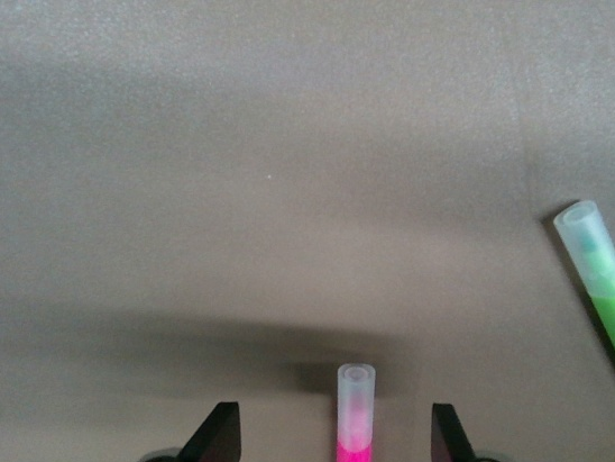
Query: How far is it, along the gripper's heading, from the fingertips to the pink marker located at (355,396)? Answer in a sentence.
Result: The remaining forward travel before the fingers are even with the pink marker located at (355,396) is 2 cm.
